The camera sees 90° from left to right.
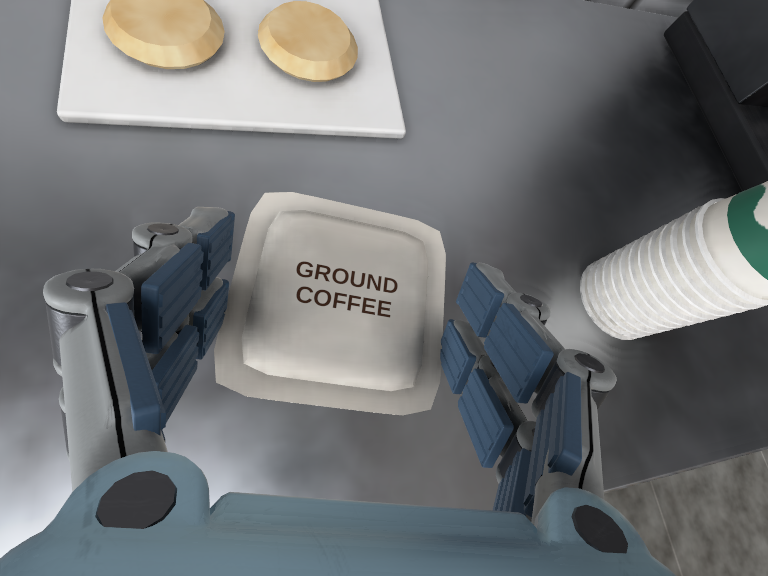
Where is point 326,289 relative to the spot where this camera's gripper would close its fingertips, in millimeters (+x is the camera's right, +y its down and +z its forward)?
(-10, -6, 11)

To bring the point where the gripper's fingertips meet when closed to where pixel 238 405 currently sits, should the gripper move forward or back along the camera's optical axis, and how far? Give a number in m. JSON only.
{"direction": "forward", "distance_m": 0.131}

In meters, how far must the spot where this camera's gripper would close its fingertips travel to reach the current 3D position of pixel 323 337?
0.017

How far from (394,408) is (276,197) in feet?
0.355

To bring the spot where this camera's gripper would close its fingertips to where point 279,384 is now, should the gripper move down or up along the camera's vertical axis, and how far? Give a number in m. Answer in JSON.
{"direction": "down", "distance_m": 0.031}

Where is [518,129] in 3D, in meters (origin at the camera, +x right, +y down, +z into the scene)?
(0.158, -0.186, 0.450)

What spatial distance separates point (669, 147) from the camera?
51.1 cm

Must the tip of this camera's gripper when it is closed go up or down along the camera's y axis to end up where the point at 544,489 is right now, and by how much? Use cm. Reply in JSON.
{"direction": "down", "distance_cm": 3.1}

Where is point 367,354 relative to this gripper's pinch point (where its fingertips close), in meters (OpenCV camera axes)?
(0.007, 0.020, 0.006)

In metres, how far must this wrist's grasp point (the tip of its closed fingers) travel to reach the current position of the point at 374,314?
0.017

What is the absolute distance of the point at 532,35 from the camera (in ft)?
1.701

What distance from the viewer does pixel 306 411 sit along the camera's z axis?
289 millimetres

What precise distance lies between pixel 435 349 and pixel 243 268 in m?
0.090

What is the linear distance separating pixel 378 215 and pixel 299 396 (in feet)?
0.301

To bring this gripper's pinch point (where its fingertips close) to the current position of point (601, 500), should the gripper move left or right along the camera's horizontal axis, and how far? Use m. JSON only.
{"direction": "right", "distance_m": 0.049}

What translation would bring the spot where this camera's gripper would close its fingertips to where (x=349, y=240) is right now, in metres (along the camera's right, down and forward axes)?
(-0.001, -0.028, 0.021)

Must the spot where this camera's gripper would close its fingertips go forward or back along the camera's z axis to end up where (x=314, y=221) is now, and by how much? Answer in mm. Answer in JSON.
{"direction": "forward", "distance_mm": 20}

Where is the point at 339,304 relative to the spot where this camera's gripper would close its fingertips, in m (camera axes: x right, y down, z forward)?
(-0.004, 0.000, 0.010)

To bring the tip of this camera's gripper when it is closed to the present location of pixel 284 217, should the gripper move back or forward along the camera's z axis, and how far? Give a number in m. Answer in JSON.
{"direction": "forward", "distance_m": 0.020}

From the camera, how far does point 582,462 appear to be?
0.073m
